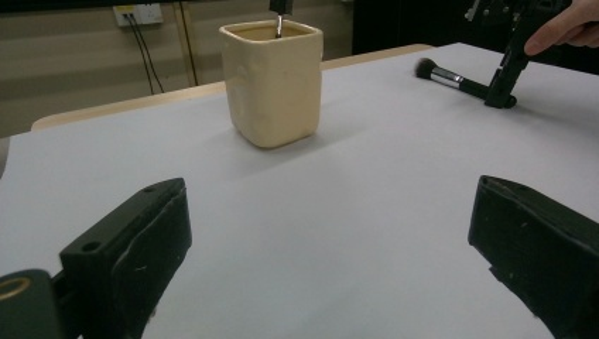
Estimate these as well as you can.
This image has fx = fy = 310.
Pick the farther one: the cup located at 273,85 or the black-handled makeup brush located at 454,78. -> The black-handled makeup brush.
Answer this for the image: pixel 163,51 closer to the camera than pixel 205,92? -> No.
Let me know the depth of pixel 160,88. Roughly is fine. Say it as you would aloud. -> One hundred thirty-nine centimetres.
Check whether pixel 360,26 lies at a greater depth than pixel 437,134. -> Yes.
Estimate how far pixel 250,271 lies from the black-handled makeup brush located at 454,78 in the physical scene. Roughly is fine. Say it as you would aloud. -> Forty-two centimetres.
